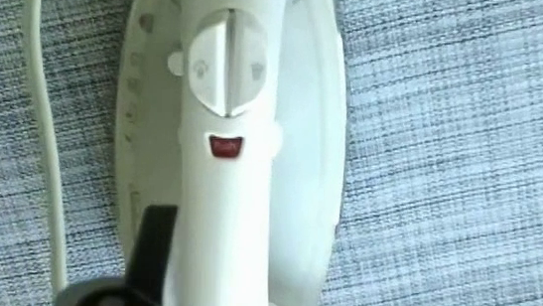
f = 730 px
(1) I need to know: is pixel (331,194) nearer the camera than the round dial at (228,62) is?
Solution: No.
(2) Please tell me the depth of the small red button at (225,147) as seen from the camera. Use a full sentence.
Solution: The z-distance from the camera to the small red button at (225,147) is 28.0 cm.
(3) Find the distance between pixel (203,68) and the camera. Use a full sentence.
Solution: The distance between the camera and pixel (203,68) comes out to 27.9 cm.
